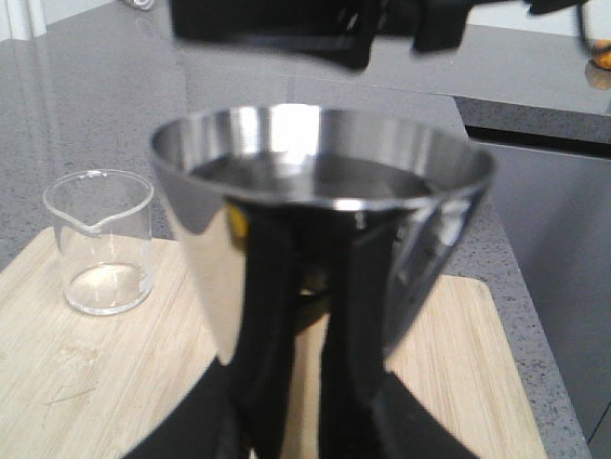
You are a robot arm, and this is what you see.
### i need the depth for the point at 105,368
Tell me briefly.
Somewhere near 24.8 cm.

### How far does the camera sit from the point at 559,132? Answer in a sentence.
It's roughly 73.9 cm from the lens.

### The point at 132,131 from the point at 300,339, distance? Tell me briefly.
Approximately 50.3 cm.

